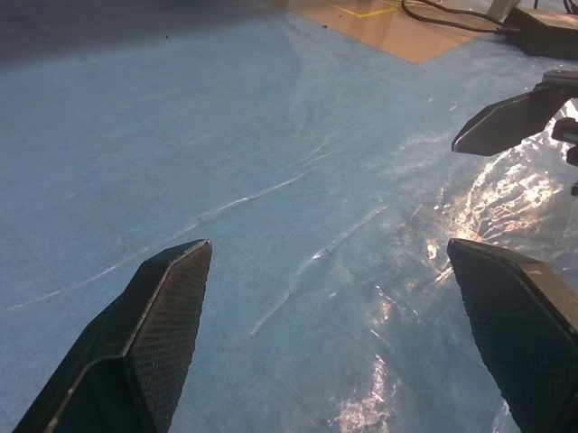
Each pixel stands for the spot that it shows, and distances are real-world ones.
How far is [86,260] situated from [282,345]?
0.356ft

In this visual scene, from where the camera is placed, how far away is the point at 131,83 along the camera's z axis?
1.041ft

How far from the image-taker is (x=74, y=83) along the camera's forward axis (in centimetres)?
30.3

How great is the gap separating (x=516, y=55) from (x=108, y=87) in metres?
0.613

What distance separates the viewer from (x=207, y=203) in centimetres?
22.1

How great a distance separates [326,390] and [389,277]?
7.6 centimetres

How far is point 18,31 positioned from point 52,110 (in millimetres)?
177

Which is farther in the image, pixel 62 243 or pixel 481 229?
pixel 481 229

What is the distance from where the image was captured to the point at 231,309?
0.563ft

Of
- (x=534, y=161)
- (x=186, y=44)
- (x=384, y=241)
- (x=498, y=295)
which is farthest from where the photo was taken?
(x=186, y=44)

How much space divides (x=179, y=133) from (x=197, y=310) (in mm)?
207

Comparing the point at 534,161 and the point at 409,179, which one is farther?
the point at 534,161

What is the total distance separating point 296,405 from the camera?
0.477 ft

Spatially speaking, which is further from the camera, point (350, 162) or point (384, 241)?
point (350, 162)

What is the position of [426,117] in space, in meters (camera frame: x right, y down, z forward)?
(0.135, -0.104, 0.357)

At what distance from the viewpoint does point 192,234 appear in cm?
20.2

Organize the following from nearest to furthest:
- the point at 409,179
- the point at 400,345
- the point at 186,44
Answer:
the point at 400,345 < the point at 409,179 < the point at 186,44

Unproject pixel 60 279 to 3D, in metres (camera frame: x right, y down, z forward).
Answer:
(-0.112, 0.028, 0.170)

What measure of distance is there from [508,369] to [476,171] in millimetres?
257

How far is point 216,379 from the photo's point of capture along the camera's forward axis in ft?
0.485

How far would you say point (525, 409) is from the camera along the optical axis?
0.070 metres

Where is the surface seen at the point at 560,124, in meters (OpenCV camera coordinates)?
(0.159, -0.058, 0.209)

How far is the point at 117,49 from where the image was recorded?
36.6 centimetres
